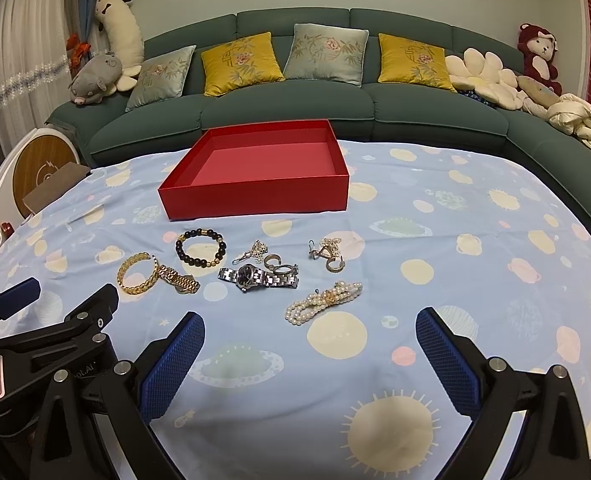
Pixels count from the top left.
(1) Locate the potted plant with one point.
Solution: Not in this picture
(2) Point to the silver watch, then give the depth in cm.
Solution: 257,278, 23 cm
